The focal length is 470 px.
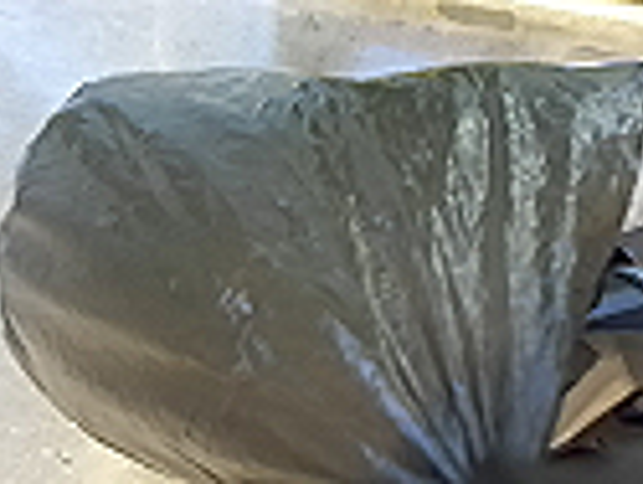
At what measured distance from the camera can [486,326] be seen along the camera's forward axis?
0.12 metres

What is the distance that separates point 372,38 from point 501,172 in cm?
98.7

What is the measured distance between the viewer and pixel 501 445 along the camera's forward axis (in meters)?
0.12

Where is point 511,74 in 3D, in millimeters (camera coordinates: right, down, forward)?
(63, -55, 151)

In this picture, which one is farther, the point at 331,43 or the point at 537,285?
the point at 331,43

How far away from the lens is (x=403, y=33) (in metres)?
1.05

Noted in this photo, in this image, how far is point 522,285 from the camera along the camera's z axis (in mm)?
126

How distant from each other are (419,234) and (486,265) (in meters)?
0.02

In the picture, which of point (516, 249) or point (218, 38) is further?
point (218, 38)

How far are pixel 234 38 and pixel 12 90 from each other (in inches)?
14.91

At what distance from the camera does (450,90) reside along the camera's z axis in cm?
14.8

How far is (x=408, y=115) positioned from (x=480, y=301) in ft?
0.20

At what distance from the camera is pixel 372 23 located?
104.5cm

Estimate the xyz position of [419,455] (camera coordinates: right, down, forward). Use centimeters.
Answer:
(2.5, 5.4, 11.7)

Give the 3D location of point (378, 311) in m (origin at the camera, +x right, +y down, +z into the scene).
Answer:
(0.015, 0.018, 0.123)

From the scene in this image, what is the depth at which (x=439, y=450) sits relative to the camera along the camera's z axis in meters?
0.12

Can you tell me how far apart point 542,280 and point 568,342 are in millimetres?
19

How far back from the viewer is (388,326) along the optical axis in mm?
122

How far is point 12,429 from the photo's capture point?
2.052 ft

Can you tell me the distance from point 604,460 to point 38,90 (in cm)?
86.4

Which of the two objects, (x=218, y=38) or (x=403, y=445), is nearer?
(x=403, y=445)
